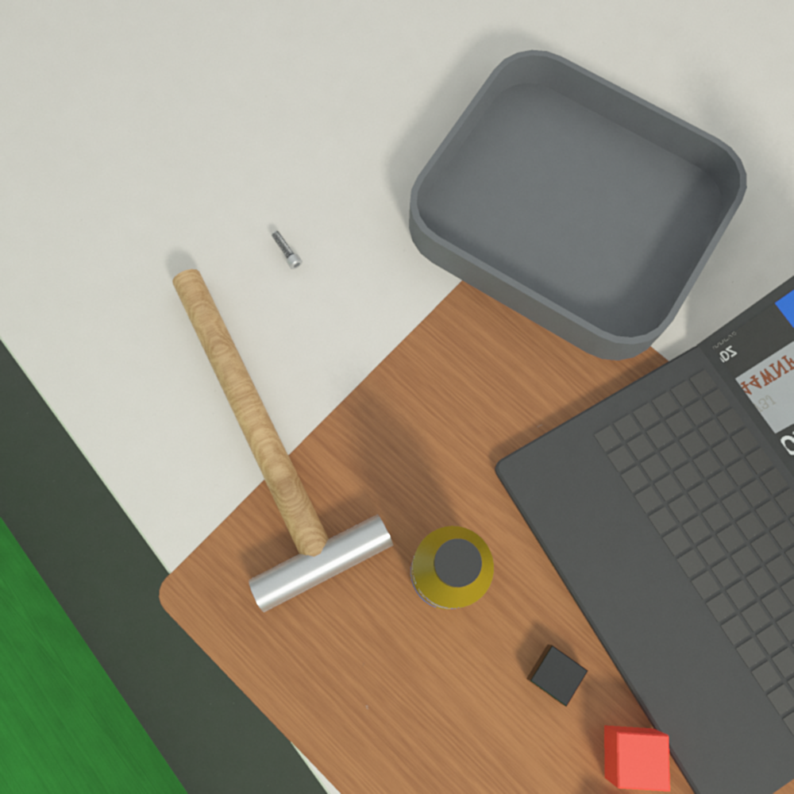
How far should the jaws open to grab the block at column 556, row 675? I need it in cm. Approximately 3.5 centimetres.
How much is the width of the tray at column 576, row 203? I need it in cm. Approximately 24.2 centimetres.
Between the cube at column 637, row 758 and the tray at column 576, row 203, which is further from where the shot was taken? The tray.
